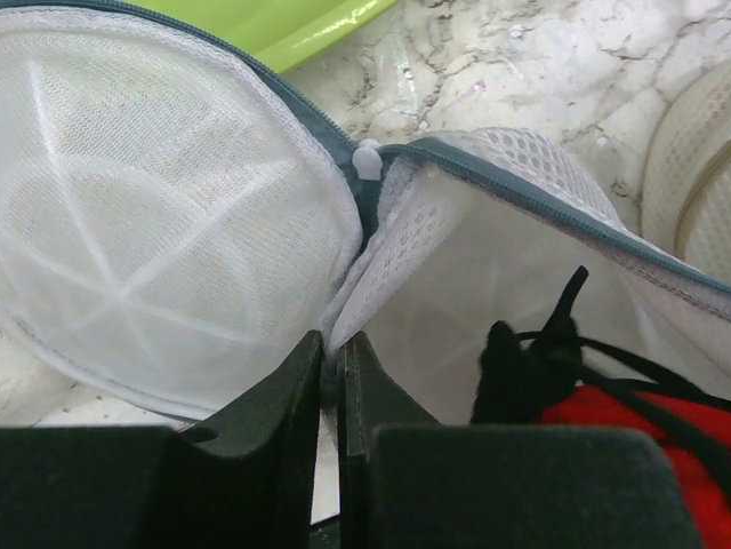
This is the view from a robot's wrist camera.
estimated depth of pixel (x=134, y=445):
3 centimetres
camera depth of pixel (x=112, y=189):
13 centimetres
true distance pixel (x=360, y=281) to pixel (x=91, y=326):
9 centimetres
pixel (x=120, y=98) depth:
12 centimetres
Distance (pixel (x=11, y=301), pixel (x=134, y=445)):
16 centimetres
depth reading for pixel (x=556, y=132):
26 centimetres
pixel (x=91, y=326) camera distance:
16 centimetres
